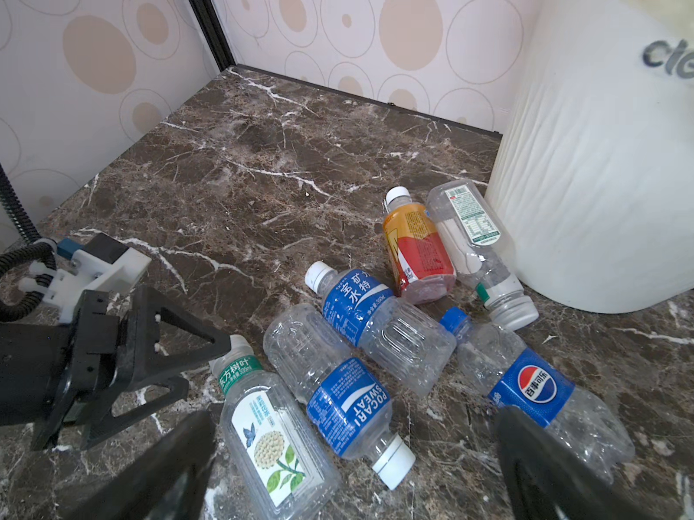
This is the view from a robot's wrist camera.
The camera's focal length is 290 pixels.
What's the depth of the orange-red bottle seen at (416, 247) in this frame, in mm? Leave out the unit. 297
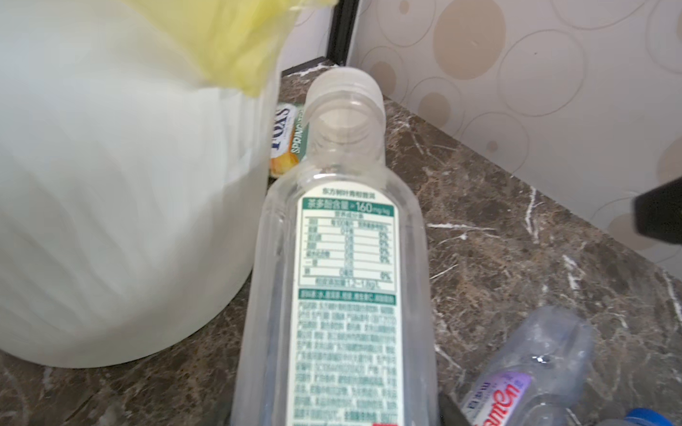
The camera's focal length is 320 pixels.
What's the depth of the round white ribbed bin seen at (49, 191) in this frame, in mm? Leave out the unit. 100
